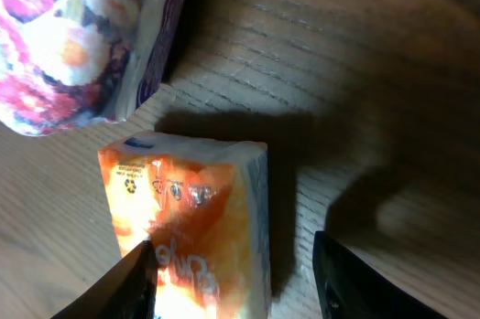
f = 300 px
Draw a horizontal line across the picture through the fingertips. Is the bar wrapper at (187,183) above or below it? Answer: above
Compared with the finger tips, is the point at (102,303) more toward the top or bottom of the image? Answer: bottom
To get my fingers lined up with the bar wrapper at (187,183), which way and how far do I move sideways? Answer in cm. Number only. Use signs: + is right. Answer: -1.0
